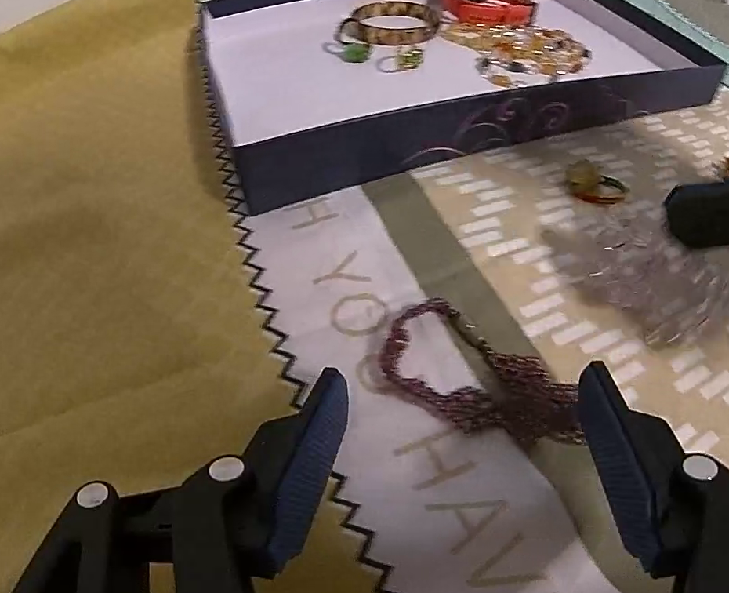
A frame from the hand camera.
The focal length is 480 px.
Question: How far is the point at 516,267 away from the point at 594,471? (Unit: millimeters)
Answer: About 76 millimetres

Question: Work out how far the point at 497,409 is from the camera's viewpoint. (Unit: millimeters)
Answer: About 132 millimetres

Question: Q: distance between the point at 280,498 and the point at 407,291? (Unit: millimeters)
Answer: About 94 millimetres

Question: Estimate the real-world distance between the point at 617,160 and the point at 454,551. (Unit: millimeters)
Answer: About 187 millimetres

Question: please estimate depth for the point at 617,160
(Unit: millimeters)
Answer: About 199 millimetres

Question: Looking at this photo, is the point at 594,471 or the point at 407,291 farther from where the picture was taken?
Answer: The point at 407,291

Question: Distance of the point at 516,267 from the lens? (Unit: millimeters)
Answer: About 163 millimetres

